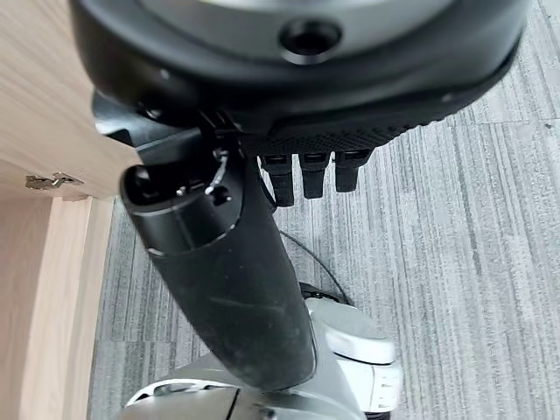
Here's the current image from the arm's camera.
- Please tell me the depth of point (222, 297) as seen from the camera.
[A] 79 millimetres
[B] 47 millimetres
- [A]
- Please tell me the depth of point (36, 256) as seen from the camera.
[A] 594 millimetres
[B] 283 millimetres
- [A]
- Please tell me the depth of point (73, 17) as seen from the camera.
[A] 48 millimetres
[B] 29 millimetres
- [A]
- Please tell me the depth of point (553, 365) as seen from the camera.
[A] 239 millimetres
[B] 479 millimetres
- [B]
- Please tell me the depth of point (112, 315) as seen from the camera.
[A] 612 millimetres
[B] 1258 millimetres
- [A]
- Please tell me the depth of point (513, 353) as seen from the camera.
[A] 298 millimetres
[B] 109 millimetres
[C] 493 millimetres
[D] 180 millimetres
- [C]
